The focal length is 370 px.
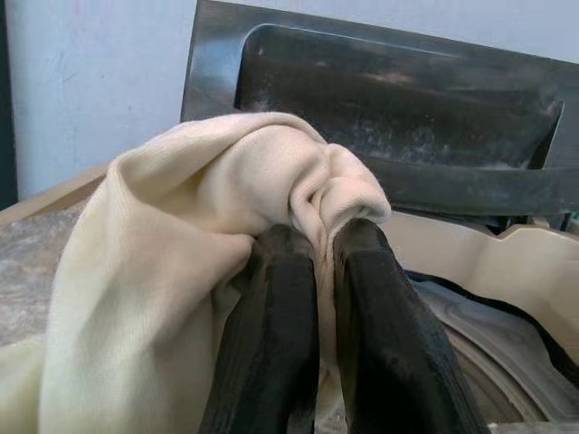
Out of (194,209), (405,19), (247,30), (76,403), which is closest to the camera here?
(76,403)

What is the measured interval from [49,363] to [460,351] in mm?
474

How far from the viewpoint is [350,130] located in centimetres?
41.1

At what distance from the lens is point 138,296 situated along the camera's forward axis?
6.5cm

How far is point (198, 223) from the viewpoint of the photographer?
8.5 cm

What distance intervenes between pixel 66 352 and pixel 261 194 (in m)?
0.049

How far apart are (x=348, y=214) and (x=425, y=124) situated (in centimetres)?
35.7

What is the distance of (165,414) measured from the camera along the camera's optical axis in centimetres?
6.8

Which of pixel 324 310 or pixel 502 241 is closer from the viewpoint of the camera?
pixel 324 310

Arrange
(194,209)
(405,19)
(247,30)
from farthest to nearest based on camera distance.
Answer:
(405,19), (247,30), (194,209)

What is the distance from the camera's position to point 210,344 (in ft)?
0.247

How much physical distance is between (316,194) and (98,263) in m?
0.049

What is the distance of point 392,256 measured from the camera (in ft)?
0.244

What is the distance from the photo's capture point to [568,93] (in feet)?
1.235

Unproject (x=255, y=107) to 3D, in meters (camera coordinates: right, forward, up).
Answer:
(-0.038, 0.400, 0.116)

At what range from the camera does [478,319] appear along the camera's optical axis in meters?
0.448

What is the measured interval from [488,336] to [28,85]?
77.1cm

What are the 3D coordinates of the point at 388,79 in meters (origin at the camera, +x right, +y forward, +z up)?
(0.107, 0.397, 0.146)

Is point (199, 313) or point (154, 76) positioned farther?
point (154, 76)

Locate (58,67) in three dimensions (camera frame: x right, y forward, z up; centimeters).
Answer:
(-36.9, 57.6, 23.1)

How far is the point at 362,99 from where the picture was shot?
0.404m

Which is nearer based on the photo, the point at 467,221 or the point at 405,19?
the point at 467,221

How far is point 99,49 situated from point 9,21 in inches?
5.64
